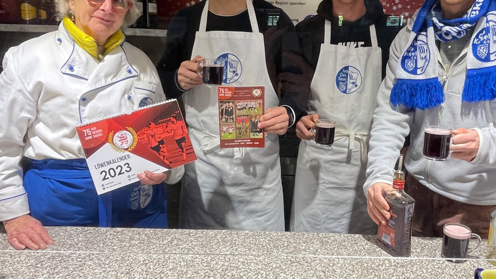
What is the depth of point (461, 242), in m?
1.30
